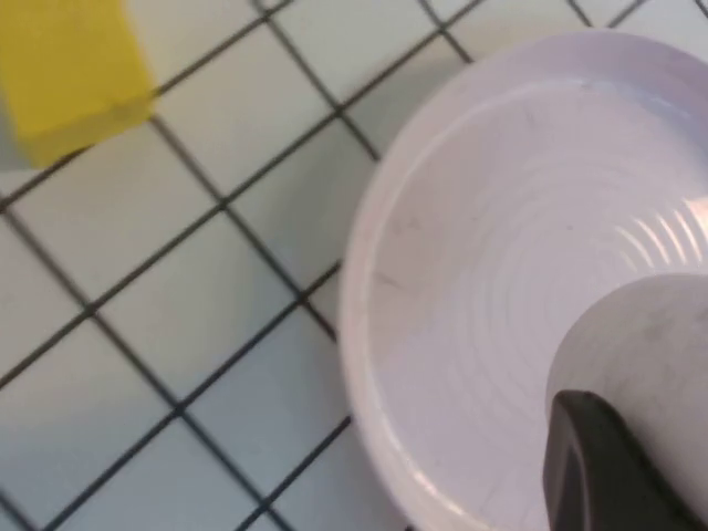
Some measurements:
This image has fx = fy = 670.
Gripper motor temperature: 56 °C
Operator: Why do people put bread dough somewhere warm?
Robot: Warmth helps the yeast work faster, so the dough rises.
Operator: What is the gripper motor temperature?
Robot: 56 °C
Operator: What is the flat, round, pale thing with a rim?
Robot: A plate
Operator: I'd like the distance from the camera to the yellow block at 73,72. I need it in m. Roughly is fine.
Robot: 0.21 m
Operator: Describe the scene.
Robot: A pale, round plate lies on a white surface crossed by dark lines. A yellow block is at the top left. At the lower right, a smooth, rounded whitish shape and a dark gripper part cover some of the plate.
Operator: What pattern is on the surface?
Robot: A grid of dark lines
